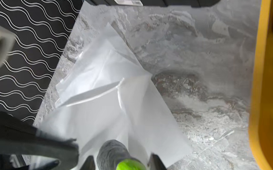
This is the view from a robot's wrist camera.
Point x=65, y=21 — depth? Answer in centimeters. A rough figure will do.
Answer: 57 cm
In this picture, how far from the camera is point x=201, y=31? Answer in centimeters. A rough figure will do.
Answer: 28 cm
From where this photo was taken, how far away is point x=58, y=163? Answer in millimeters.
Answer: 129 mm
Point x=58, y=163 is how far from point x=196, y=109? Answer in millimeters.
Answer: 209 mm
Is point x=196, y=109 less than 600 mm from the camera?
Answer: yes
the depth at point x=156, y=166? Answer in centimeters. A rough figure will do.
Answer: 8 cm
